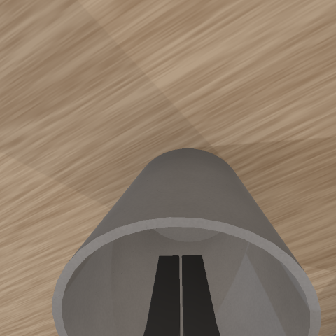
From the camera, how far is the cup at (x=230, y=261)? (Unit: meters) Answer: 0.157 m
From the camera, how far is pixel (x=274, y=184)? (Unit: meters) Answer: 0.166 m
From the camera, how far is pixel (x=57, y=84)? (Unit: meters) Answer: 0.152 m
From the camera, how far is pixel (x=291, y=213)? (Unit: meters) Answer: 0.172 m
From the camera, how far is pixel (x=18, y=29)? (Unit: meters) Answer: 0.143 m
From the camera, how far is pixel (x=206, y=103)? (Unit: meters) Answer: 0.151 m
